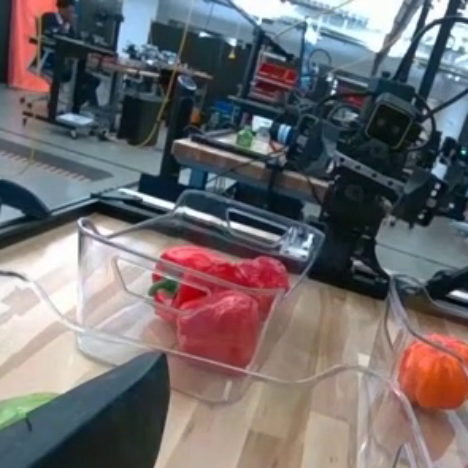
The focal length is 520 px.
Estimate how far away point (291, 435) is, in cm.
39.3
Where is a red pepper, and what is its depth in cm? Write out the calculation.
Position in the image: (218, 322)
Edge pixels: (181, 314), (258, 335)
Size in the image = sqrt((258 - 181)^2 + (335 - 314)^2) = 80 px
Actual size ≈ 6.7 cm
Depth = focal length * actual size / size in the image = 520 * 6.7 / 80 = 43.5 cm
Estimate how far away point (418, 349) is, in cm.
46.9
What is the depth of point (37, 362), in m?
0.388
